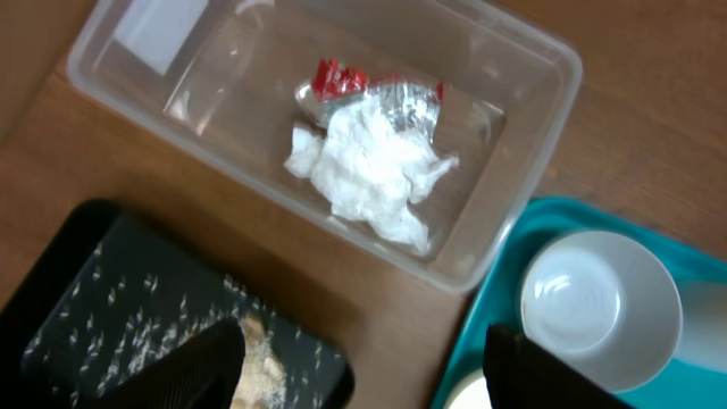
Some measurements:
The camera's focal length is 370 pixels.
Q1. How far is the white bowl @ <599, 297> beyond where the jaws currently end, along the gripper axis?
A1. Still 180 mm.

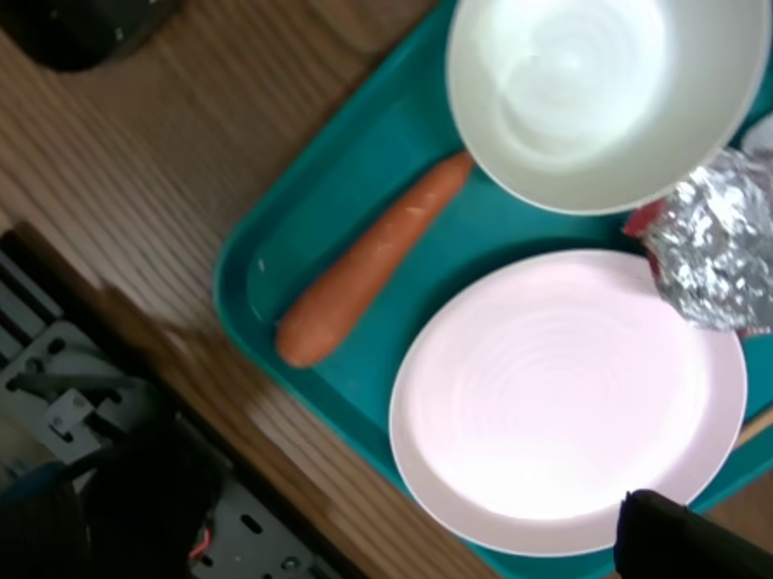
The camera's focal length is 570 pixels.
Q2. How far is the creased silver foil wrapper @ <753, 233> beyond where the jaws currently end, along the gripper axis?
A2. Still 155 mm.

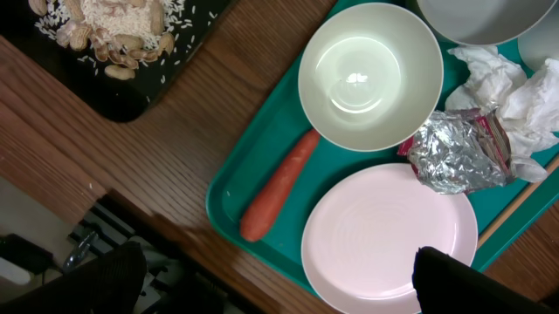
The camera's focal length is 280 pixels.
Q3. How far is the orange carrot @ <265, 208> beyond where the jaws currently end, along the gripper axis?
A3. Still 160 mm.

